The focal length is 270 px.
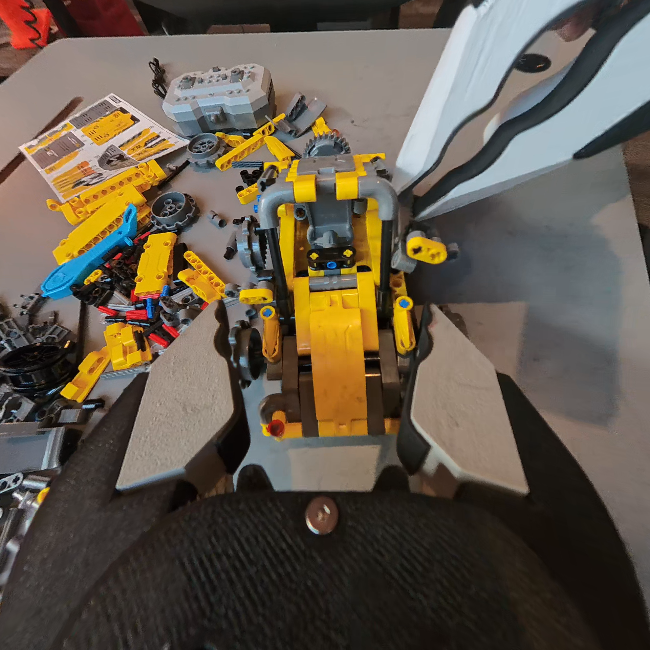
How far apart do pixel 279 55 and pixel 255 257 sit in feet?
1.159

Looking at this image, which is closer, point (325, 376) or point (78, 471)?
point (78, 471)

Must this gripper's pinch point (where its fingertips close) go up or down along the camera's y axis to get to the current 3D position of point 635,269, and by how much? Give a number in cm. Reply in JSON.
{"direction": "up", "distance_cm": 2.1}

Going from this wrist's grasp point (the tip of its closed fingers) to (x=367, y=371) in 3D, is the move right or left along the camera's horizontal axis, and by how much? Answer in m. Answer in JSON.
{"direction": "right", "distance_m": 0.021}

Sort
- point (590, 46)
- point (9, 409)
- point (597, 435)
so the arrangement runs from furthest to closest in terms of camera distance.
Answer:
point (9, 409), point (597, 435), point (590, 46)

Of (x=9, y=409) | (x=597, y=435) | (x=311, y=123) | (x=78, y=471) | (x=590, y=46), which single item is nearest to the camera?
(x=78, y=471)

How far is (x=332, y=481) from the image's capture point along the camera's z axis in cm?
14.7

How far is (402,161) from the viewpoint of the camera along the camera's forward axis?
12.0 centimetres

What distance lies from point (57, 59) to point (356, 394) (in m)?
0.663

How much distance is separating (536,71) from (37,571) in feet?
1.468

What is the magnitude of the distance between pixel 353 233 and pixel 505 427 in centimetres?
10.5

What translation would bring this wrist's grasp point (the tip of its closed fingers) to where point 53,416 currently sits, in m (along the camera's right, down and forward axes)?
(-0.170, 0.072, 0.019)

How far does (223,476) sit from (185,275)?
166 millimetres

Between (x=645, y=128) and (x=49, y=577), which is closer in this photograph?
(x=49, y=577)

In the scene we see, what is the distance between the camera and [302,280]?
0.135 m

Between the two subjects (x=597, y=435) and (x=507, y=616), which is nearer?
(x=507, y=616)

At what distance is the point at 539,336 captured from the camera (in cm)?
16.5

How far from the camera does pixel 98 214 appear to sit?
232 millimetres

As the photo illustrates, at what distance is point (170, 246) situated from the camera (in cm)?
21.9

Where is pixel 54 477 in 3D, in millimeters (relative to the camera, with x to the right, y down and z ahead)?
(-158, 89, 159)

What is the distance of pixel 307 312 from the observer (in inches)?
5.24

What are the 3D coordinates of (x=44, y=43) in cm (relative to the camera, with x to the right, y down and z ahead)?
(-206.1, -207.1, 200.6)

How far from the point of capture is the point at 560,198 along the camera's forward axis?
20.5 centimetres

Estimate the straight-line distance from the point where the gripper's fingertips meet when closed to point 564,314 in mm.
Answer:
149

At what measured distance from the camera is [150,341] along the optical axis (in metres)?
0.195

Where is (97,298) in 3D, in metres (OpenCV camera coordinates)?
(-0.178, -0.021, 0.213)

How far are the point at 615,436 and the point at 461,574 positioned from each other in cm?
16.1
